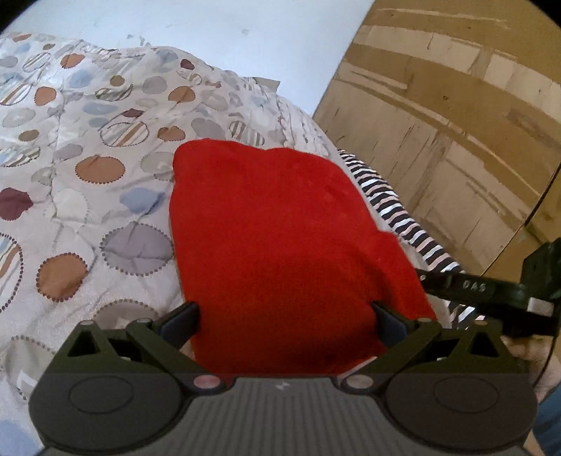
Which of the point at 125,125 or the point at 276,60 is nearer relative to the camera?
the point at 125,125

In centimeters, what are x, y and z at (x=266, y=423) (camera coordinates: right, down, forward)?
(-0.4, 3.8, 4.4)

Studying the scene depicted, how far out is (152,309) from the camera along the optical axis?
0.156m

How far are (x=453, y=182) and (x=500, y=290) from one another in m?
0.718

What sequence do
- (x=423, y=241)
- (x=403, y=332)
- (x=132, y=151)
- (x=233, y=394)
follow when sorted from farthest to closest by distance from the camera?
(x=423, y=241) → (x=132, y=151) → (x=403, y=332) → (x=233, y=394)

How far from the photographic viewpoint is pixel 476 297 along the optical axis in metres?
0.163

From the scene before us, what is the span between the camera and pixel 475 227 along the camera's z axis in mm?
631

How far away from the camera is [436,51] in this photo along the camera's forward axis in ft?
2.331

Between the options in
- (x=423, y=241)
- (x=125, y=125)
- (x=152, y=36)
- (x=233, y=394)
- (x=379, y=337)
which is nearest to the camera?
(x=233, y=394)

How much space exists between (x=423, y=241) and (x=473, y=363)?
545 millimetres

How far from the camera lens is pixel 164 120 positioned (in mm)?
361

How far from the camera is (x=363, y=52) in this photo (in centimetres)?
109.7

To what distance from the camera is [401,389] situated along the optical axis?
0.051m

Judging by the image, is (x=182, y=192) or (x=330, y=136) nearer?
(x=182, y=192)

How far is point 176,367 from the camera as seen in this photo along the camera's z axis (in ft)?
0.211

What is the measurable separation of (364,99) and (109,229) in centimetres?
126.6

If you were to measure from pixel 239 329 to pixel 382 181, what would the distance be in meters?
0.690

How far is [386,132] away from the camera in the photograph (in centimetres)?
97.5

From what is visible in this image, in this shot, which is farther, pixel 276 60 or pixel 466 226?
pixel 276 60

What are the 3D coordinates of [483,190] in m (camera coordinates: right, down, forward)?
(0.613, -0.157, 0.609)

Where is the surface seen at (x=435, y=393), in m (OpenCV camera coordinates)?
(0.037, 0.037, 0.047)

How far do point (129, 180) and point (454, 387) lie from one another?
303 mm

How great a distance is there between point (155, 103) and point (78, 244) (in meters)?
0.358
